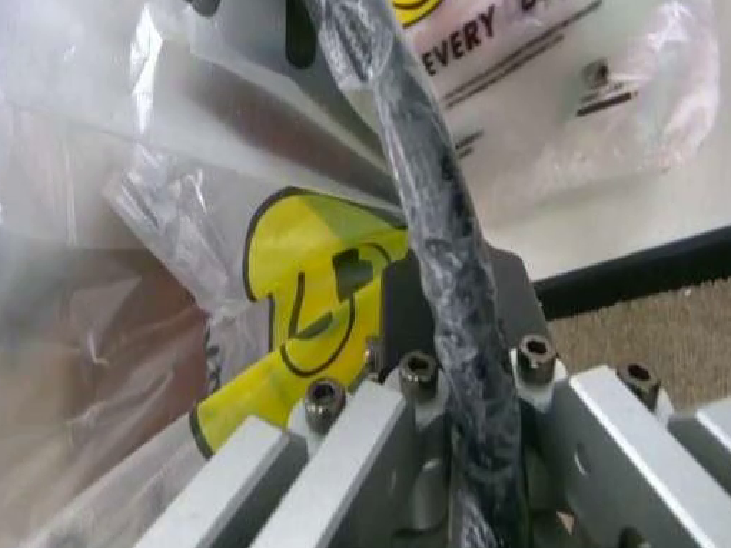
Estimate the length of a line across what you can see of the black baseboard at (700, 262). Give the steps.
Real span: about 4.0 cm
Edge pixels: (693, 237), (705, 280)
Span in pixels = sqrt((705 - 693)^2 + (280 - 237)^2) = 45 px
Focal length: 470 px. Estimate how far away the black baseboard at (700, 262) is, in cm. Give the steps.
Distance from the camera = focal length * real span / span in pixels = 470 * 4.0 / 45 = 41.8 cm
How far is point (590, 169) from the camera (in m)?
0.340
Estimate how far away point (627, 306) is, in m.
0.499
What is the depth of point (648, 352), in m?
0.465
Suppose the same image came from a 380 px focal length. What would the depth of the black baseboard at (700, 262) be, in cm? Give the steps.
Distance from the camera = focal length * real span / span in pixels = 380 * 4.0 / 45 = 33.8 cm
